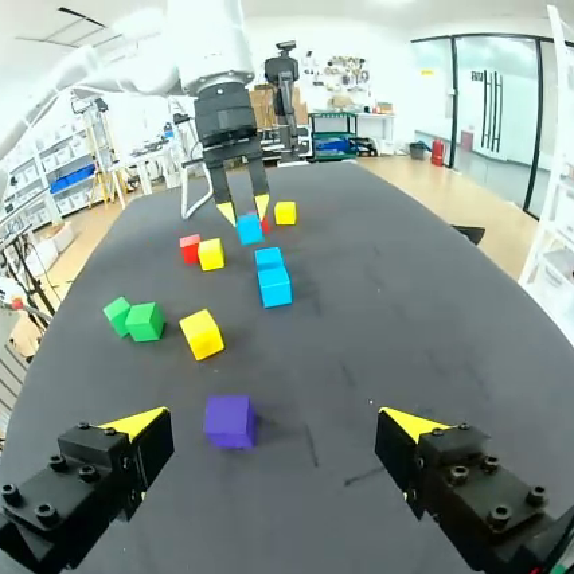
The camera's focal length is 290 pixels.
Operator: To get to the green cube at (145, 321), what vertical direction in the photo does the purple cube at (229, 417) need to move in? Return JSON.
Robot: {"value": "up"}
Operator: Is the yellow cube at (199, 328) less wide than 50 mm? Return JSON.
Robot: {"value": true}
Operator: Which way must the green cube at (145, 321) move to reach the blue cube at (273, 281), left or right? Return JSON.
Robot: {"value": "right"}
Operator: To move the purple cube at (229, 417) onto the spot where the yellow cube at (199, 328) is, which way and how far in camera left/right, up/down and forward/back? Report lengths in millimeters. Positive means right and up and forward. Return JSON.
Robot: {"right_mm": -39, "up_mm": 56, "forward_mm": 68}
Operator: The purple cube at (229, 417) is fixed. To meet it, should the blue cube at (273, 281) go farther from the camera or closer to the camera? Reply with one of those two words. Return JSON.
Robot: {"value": "closer"}
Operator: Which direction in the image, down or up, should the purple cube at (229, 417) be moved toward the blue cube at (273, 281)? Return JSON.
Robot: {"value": "up"}
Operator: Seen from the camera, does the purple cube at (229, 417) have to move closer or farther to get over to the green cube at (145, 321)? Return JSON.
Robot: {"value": "farther"}
